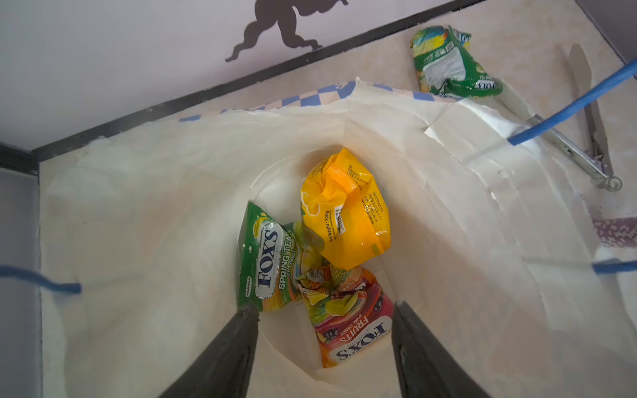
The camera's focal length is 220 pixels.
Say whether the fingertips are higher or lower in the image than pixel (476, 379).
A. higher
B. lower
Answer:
A
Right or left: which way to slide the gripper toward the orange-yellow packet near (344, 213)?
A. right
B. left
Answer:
A
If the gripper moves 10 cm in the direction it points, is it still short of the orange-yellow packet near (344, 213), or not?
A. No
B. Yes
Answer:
B
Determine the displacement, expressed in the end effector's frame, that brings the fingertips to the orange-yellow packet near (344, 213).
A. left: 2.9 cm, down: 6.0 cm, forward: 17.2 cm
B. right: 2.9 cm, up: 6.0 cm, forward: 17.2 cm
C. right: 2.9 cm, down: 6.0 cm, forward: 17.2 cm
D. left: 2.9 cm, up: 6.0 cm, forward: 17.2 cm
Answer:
C
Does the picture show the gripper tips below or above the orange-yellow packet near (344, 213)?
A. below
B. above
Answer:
A
